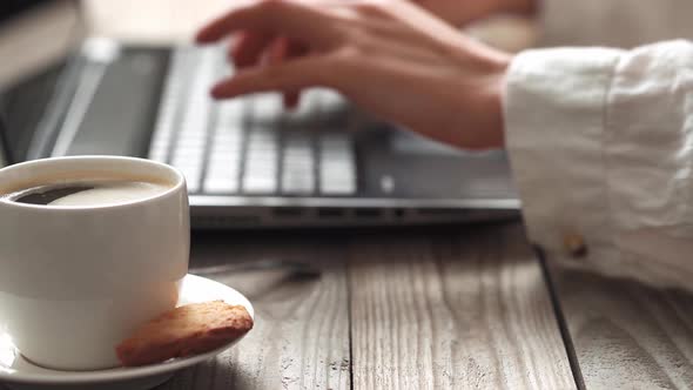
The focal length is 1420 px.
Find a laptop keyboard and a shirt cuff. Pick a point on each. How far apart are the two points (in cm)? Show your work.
Laptop keyboard: at (250, 136), depth ≈ 80.0 cm
Shirt cuff: at (562, 149), depth ≈ 69.7 cm
Offset across the image ≈ 16.0 cm
Depth offset = 80.0 − 69.7 = 10.3 cm
Total distance = √(offset across the image² + depth offset²) = √(16.0² + 10.3²) = 19.0 cm
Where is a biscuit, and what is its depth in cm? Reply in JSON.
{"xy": [184, 333], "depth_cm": 55.6}
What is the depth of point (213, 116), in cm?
83.5
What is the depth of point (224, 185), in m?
0.719
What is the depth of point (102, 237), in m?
0.542
